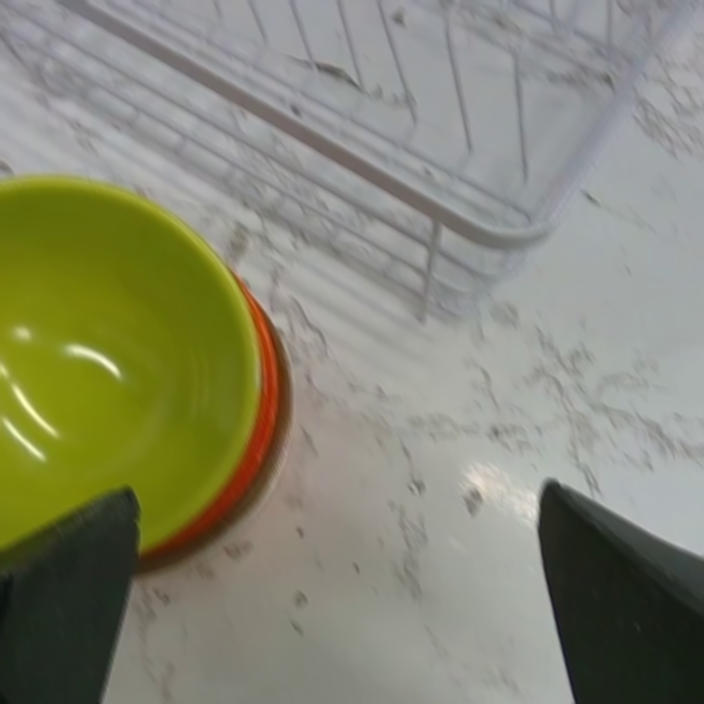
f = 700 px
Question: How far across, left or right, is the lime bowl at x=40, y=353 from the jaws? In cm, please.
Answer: left: 9.7

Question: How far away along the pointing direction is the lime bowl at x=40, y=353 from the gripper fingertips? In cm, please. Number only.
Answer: 7.9

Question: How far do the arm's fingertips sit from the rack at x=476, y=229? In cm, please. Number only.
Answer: 11.1

